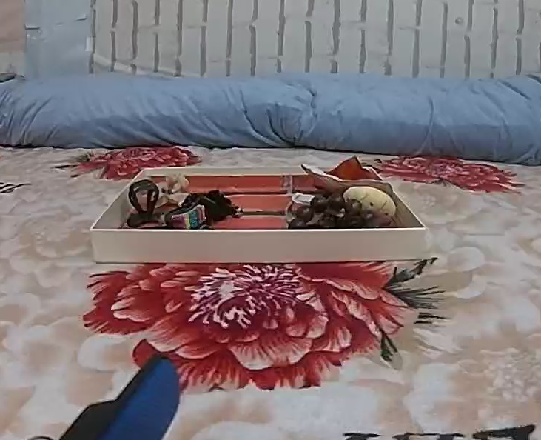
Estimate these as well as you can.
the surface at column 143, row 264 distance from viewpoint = 42.3 cm
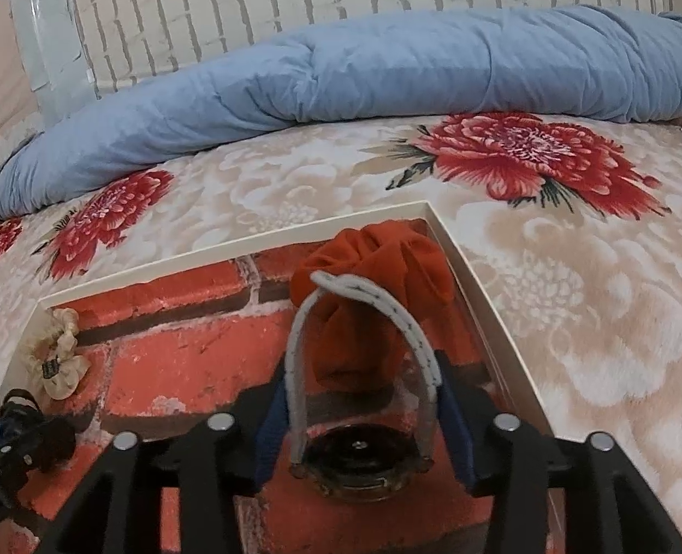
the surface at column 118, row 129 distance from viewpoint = 45.4 cm
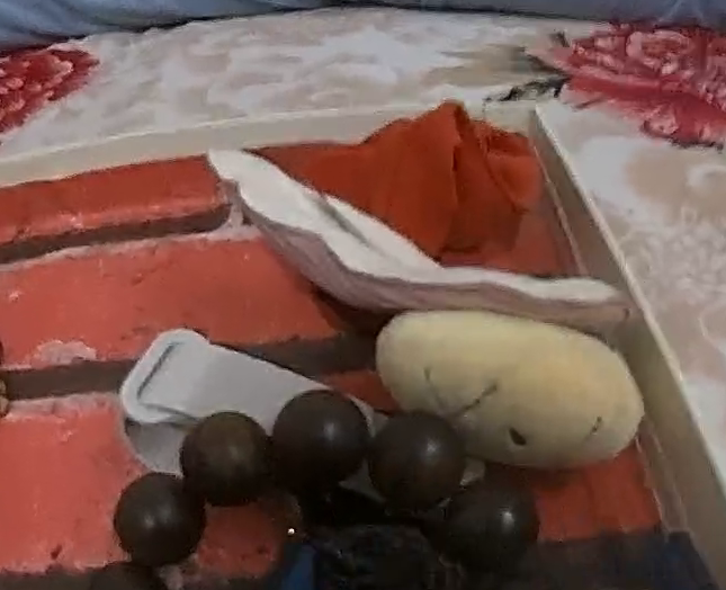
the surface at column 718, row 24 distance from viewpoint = 45.5 cm
